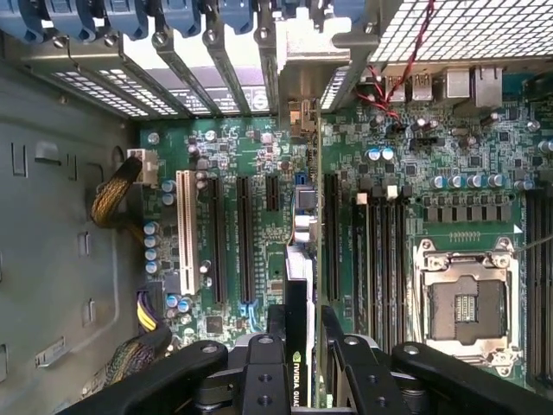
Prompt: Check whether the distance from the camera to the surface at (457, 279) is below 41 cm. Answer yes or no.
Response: Yes

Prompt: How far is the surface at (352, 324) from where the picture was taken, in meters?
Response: Its depth is about 0.246 m.

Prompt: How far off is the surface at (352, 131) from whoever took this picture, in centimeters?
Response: 23.9 cm or so.

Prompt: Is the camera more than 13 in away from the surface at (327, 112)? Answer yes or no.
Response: No

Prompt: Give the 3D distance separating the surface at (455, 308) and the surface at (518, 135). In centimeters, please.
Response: My estimate is 13.0 cm.

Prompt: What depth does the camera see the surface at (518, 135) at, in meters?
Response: About 0.238 m.

